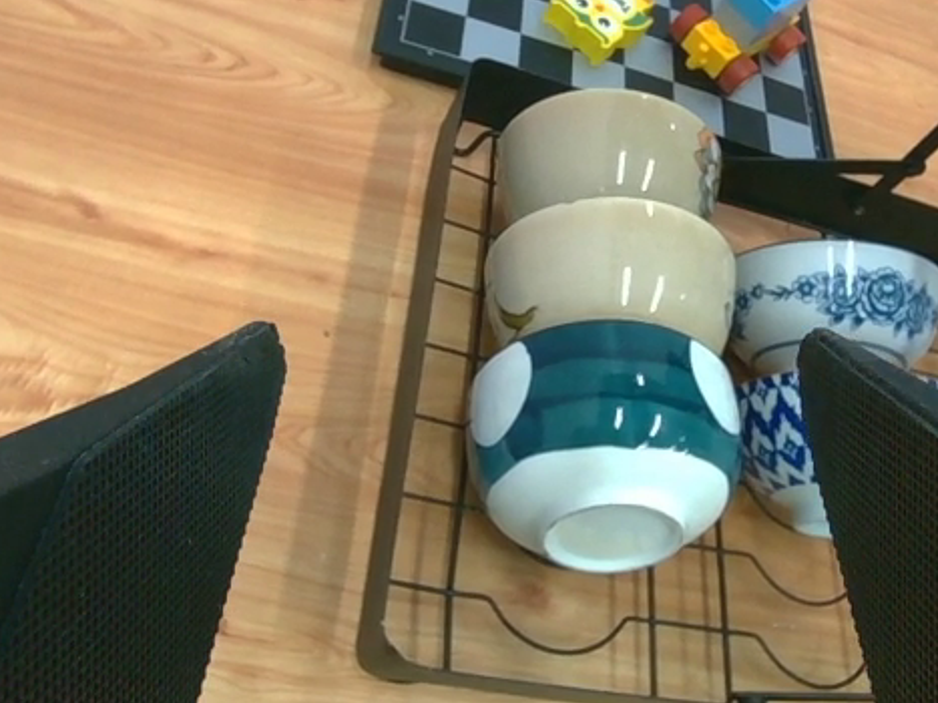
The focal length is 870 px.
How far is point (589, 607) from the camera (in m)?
0.390
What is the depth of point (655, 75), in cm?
56.9
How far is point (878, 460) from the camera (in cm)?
11.5
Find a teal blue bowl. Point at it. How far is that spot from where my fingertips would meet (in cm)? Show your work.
Where the fingertips would meet: at (535, 346), depth ≈ 14.9 cm
Teal blue bowl: at (603, 400), depth ≈ 31.4 cm
Forward = object depth - fingertip depth = 31.4 - 14.9 = 16.5 cm
Right of the fingertips ≈ 2.4 cm
Down from the fingertips ≈ 4.0 cm
Straight-line distance = √(forward² + right² + down²) = √(16.5² + 2.4² + 4.0²) = 17.1 cm
